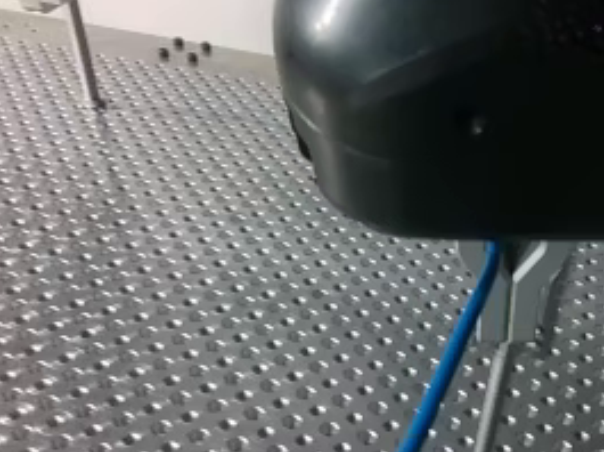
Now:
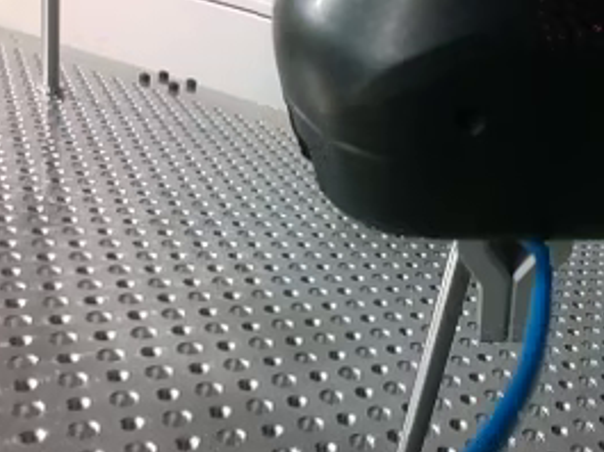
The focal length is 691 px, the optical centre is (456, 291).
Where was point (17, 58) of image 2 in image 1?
[46, 59]
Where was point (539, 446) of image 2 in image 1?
[568, 427]
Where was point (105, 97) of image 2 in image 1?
[140, 93]
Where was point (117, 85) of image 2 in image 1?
[141, 69]
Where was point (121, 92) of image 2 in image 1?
[151, 81]
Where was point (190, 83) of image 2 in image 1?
[205, 46]
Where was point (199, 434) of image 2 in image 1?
out of view
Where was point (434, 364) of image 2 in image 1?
[490, 430]
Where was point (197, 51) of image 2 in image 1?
out of view
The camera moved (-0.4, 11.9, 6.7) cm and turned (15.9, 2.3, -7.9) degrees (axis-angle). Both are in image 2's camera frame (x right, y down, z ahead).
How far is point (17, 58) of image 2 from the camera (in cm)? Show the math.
Match in image 1: (46, 59)
Lens distortion: small
With the camera's turn undone = (46, 59) rotated by (-15.9, -2.3, 7.9) degrees = (57, 203)
Disparity in y = 203 - 58 = 145 px
Pixels from centre = 203 - 291 = -88 px
Depth = (focal length · move down - pixels from centre · move ahead) / disparity = (691 · 11.9 - (-88) · 6.7) / 145 = (8222.9 - (-589.6)) / 145 = 8812.5 / 145 = 60.8 cm
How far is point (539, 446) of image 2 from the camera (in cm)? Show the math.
Match in image 1: (568, 427)
Lens distortion: small
With the camera's turn undone = (568, 427) rotated by (-15.9, -2.3, 7.9) degrees = (514, 656)
Disparity in y = 656 - 446 = 210 px
Pixels from centre = 656 - 291 = 365 px
Depth = (focal length · move down - pixels from centre · move ahead) / disparity = (691 · 11.9 - 365 · 6.7) / 210 = (8222.9 - 2445.5) / 210 = 5777.4 / 210 = 27.5 cm
